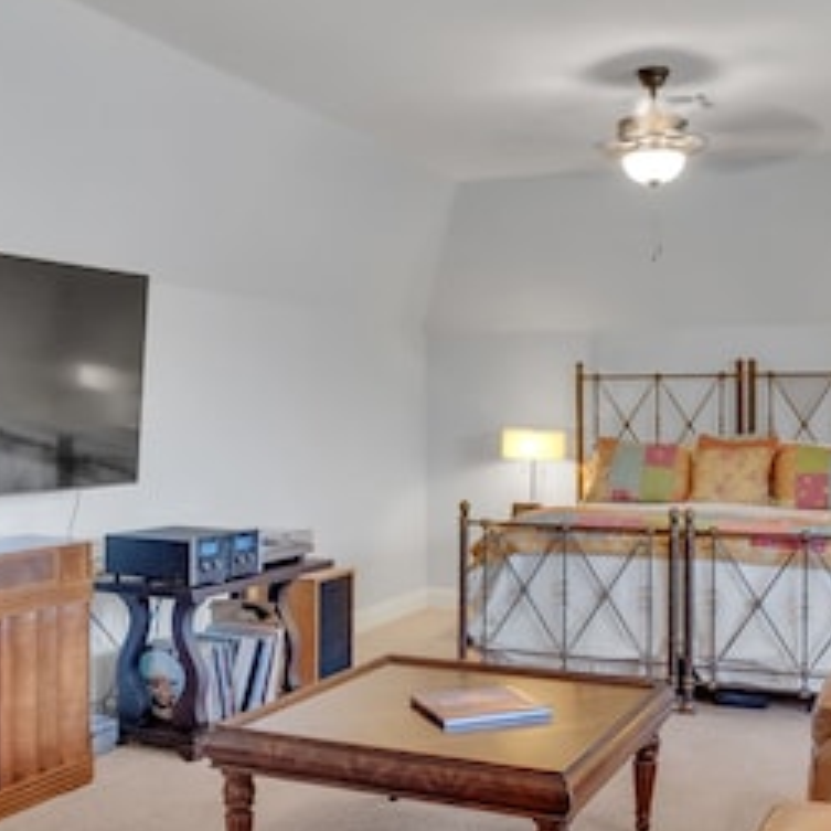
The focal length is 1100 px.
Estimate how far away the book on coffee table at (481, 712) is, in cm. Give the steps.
Opposite edges: (417, 712), (547, 705)
Actual span ≈ 36.9 cm
Apparent span = √((547 − 417)² + (712 − 705)²) = 130 px
Distance from the camera = focal length × actual span ÷ apparent span = 1100 × 36.9 ÷ 130 = 312.2 cm
